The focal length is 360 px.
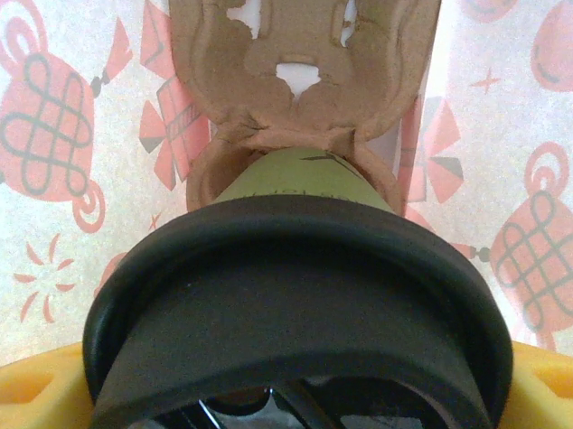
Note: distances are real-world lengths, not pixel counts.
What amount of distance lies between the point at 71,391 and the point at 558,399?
84mm

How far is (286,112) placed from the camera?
0.170 meters

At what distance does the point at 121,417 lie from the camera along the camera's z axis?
5.4 centimetres

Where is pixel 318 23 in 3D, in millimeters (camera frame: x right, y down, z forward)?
(14, -87, 160)

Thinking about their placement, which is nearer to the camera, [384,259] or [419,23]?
[384,259]

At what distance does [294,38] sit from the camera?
16.4 cm

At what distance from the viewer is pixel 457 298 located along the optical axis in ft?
0.203

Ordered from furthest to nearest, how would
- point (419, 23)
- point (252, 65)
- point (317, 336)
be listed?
point (252, 65)
point (419, 23)
point (317, 336)

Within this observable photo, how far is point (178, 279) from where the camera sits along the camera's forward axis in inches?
2.51

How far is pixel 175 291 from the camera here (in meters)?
0.062

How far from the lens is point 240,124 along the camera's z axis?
0.166 metres

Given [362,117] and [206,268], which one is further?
[362,117]

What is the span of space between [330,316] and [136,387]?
0.101 ft

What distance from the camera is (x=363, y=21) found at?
0.501 ft

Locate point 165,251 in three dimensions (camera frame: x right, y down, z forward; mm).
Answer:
(-21, 6, 61)

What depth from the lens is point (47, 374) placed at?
67mm

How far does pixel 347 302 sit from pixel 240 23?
5.97 inches

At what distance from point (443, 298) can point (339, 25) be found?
138mm

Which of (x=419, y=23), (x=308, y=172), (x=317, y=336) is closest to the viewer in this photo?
(x=317, y=336)

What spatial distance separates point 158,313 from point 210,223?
1.8 cm

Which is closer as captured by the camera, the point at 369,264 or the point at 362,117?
the point at 369,264

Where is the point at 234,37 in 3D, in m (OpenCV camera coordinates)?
(-0.024, -0.082, 0.163)
